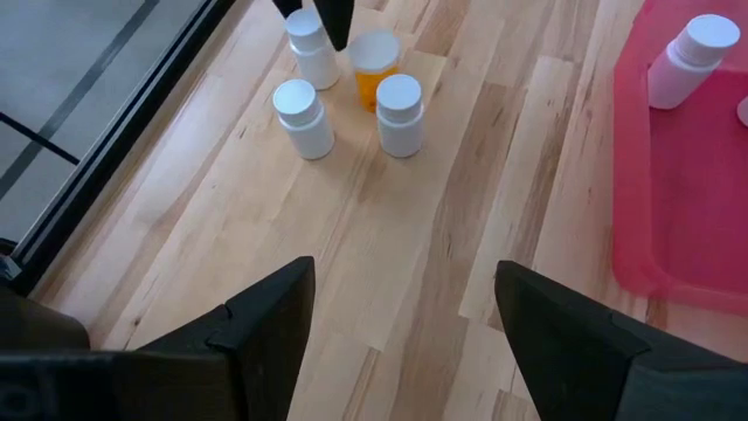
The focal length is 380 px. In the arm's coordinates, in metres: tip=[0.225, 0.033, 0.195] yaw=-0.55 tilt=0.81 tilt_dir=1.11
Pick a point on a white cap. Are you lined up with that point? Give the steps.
White cap: pixel (710, 34)
Spot straight below the gripper: (414, 355)
Offset right in the picture ≈ 0.238 m
Offset up in the picture ≈ 0.222 m
Picture right, in the arm's axes = (cos(yaw), sin(yaw)) = (cos(-0.55), sin(-0.55)) = (0.853, -0.523)
Picture up, in the arm's axes = (-sin(yaw), cos(yaw)) = (0.523, 0.853)
Move = offset right * picture right + offset up * picture up = 0.238 * (0.853, -0.523) + 0.222 * (0.523, 0.853) = (0.319, 0.065) m
Target = tip + move = (0.225, 0.033) + (0.319, 0.065) = (0.544, 0.098) m
Length of the move = sqrt(0.319^2 + 0.065^2) = 0.326 m
Lined up (within 0.02 m)? 0.326 >= 0.02, so no
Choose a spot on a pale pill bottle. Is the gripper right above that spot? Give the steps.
Pale pill bottle: pixel (302, 116)
Spot straight below the gripper: (414, 355)
Offset right in the picture ≈ -0.082 m
Offset up in the picture ≈ 0.175 m
Picture right, in the arm's axes = (cos(yaw), sin(yaw)) = (cos(-0.55), sin(-0.55)) = (0.853, -0.523)
Picture up, in the arm's axes = (-sin(yaw), cos(yaw)) = (0.523, 0.853)
Move = offset right * picture right + offset up * picture up = -0.082 * (0.853, -0.523) + 0.175 * (0.523, 0.853) = (0.022, 0.192) m
Target = tip + move = (0.225, 0.033) + (0.022, 0.192) = (0.247, 0.225) m
Length of the move = sqrt(0.022^2 + 0.192^2) = 0.193 m
Lined up (within 0.02 m)? 0.193 >= 0.02, so no
